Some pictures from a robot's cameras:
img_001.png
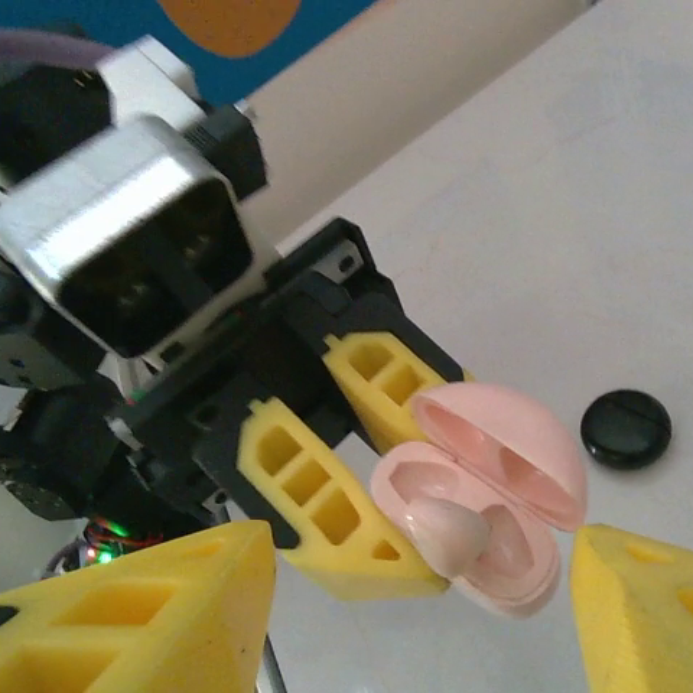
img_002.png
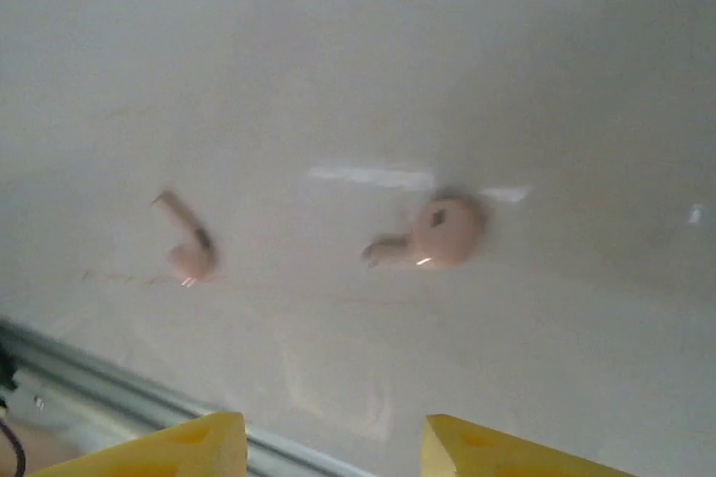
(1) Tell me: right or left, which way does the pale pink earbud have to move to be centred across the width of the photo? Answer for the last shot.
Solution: right
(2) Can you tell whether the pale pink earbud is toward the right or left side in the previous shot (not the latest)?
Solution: right
